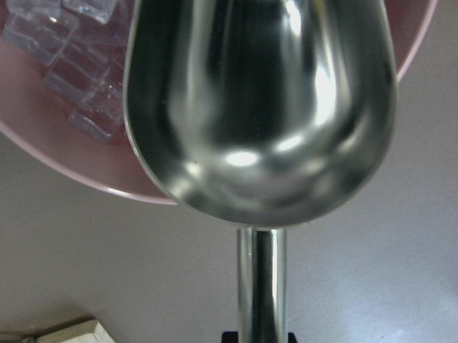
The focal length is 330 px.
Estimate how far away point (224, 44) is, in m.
0.116
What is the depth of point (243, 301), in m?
0.115
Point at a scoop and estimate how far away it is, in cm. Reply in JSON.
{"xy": [260, 103], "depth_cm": 12.0}
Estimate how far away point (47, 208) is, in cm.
25.2
